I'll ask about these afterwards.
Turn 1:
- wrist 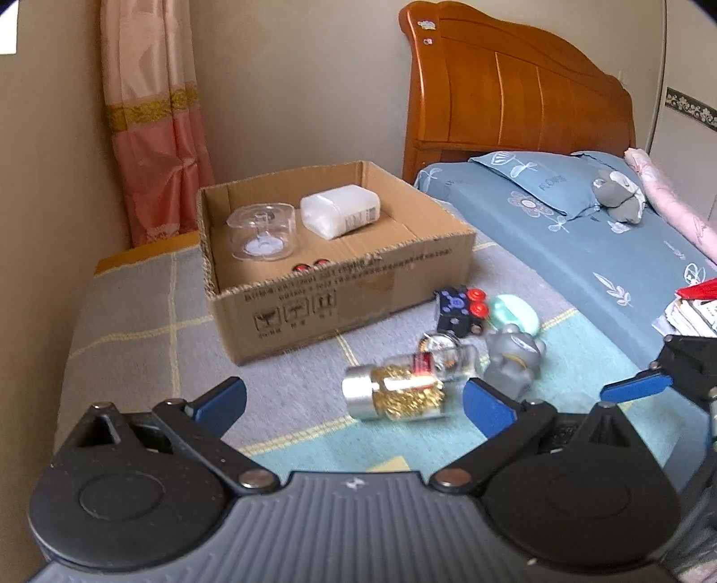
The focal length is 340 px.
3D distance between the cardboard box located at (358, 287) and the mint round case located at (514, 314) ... 0.16 meters
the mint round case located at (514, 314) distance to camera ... 0.30 meters
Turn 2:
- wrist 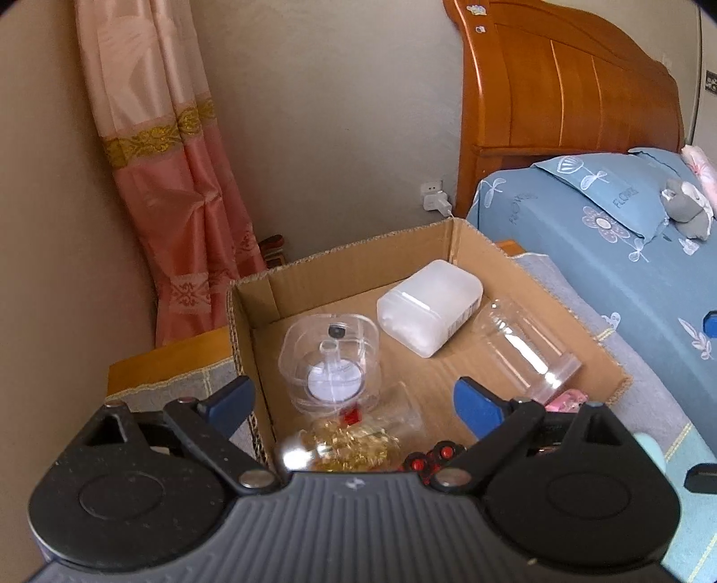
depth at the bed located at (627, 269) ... 0.55 meters
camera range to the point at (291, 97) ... 0.77 meters
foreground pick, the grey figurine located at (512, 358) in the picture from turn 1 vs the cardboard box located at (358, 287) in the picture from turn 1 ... The grey figurine
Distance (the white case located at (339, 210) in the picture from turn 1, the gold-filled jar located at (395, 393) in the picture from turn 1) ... 0.25 meters
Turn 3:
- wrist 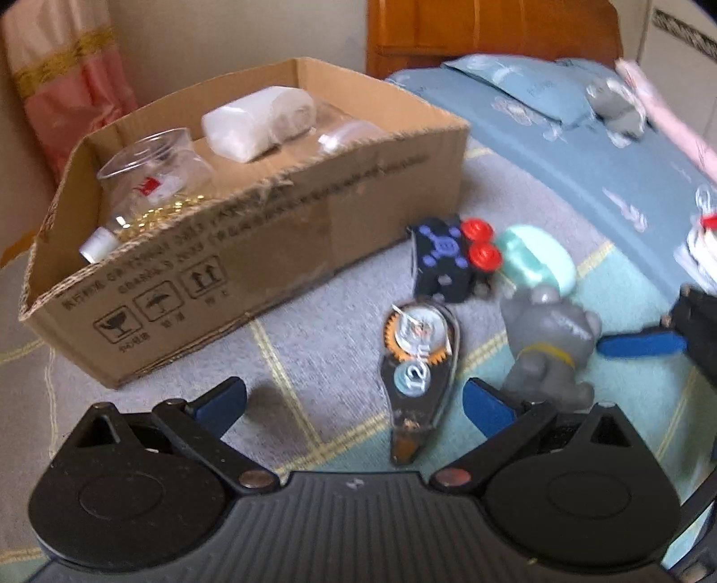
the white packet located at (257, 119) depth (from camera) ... 0.23 meters
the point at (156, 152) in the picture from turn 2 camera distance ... 0.46 meters
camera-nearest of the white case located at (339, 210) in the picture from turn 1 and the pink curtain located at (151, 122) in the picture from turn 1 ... The white case
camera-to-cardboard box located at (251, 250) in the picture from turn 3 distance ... 0.15 meters
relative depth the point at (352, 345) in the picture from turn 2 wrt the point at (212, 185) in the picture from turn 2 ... -0.32 meters
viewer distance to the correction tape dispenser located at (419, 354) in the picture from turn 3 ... 0.16 meters
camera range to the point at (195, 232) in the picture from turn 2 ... 0.59 meters
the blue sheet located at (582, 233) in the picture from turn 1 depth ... 0.75 meters
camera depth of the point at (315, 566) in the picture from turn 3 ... 0.04 meters
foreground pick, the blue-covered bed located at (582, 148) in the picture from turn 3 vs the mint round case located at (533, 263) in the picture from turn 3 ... The mint round case
